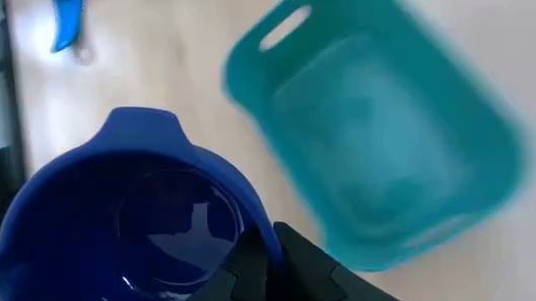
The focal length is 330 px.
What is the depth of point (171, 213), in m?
0.123
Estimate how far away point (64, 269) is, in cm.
10.6
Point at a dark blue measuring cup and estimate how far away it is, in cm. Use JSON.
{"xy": [128, 218], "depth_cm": 12.3}
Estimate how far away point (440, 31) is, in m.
0.206
